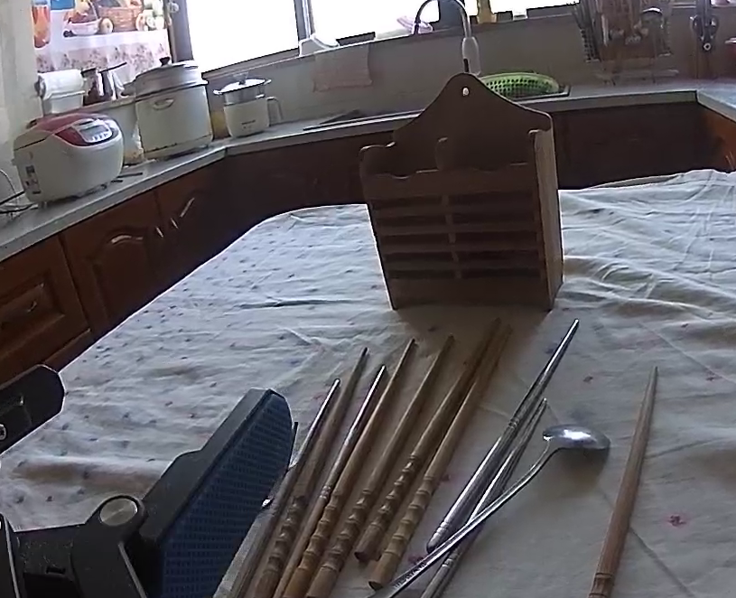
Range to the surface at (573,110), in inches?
roughly 48.6 inches
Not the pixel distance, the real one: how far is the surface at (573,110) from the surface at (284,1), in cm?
roughly 141.8 centimeters
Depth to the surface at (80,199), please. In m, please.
roughly 1.238 meters
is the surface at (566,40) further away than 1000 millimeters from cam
yep
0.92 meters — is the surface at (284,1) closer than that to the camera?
nope
